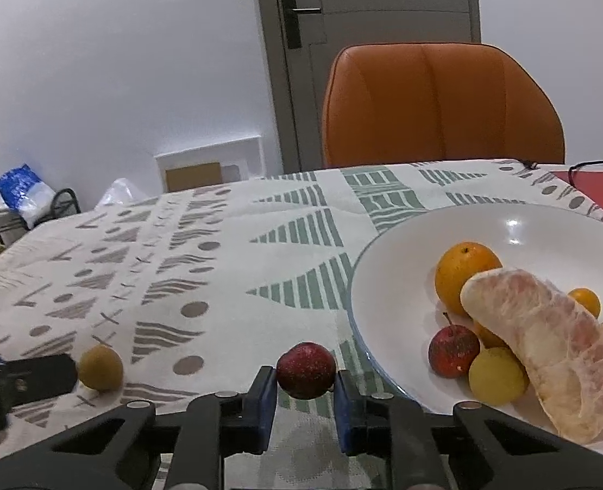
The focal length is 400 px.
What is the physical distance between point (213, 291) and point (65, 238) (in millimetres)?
285

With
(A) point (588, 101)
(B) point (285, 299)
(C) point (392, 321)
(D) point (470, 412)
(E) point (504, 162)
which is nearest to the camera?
(D) point (470, 412)

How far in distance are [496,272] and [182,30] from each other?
1.675 m

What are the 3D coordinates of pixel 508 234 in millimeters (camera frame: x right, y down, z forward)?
(142, -9, 253)

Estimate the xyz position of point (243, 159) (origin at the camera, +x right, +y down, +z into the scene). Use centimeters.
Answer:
(-24.5, -36.3, 167.8)

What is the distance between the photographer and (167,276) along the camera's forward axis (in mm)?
299

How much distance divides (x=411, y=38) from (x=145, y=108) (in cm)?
114.6

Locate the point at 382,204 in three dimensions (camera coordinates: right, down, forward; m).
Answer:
(0.074, -0.038, 0.366)

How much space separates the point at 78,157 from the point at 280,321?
1824 millimetres

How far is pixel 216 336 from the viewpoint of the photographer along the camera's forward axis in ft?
0.775

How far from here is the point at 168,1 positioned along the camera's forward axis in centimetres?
139.0

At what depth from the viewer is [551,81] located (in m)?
1.046

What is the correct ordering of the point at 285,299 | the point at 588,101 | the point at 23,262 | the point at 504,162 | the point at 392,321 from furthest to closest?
1. the point at 588,101
2. the point at 504,162
3. the point at 23,262
4. the point at 285,299
5. the point at 392,321

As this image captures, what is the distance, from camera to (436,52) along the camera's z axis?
2.347ft

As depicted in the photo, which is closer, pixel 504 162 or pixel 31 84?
pixel 504 162

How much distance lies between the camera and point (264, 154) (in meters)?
1.691

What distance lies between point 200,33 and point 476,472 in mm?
1732

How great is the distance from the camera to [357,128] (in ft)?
2.143

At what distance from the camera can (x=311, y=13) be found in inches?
56.48

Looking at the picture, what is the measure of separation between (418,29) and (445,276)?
5.201 ft

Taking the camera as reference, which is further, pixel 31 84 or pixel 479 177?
pixel 31 84

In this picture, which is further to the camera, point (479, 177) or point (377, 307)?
point (479, 177)

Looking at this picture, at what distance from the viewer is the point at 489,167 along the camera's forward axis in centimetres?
44.7
